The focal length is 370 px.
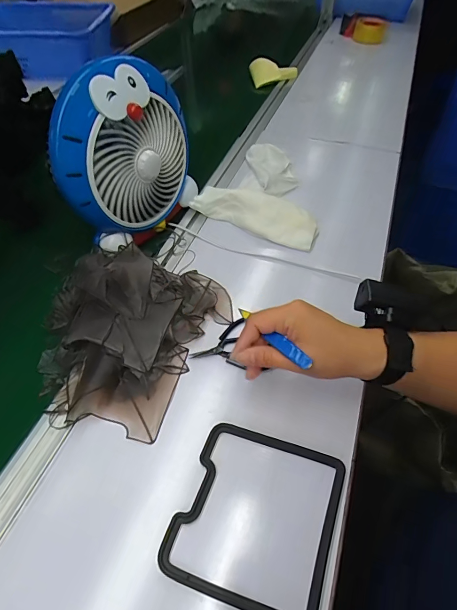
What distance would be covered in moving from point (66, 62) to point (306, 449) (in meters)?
1.13

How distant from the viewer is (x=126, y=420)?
0.42 metres

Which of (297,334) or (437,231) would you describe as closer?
(297,334)

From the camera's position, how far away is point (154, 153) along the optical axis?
52.3 centimetres

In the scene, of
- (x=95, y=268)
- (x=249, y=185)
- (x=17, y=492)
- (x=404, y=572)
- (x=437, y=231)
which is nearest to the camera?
(x=404, y=572)

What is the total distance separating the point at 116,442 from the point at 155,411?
0.05 metres

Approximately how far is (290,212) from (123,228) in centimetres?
25.6

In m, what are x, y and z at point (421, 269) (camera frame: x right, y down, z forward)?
(0.434, -0.079, 0.837)

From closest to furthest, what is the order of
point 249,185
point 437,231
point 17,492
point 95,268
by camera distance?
1. point 17,492
2. point 95,268
3. point 249,185
4. point 437,231

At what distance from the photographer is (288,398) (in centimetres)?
42.2

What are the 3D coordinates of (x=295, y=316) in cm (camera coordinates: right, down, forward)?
(6.3, 1.0, 35.1)

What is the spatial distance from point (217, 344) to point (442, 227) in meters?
1.28

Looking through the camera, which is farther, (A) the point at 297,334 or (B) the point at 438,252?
(B) the point at 438,252

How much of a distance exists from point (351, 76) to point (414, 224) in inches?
22.10

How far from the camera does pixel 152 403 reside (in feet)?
1.42

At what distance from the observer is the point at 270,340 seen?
365 mm

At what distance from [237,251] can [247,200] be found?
3.47 inches

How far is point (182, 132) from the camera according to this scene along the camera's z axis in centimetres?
57.3

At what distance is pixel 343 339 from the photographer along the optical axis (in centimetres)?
34.9

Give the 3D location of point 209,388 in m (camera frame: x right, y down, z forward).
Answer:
(-0.023, 0.100, 0.448)

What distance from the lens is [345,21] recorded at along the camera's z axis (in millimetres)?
1105

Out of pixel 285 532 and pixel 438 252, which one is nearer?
pixel 285 532

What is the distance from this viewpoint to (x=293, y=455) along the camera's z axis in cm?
39.7
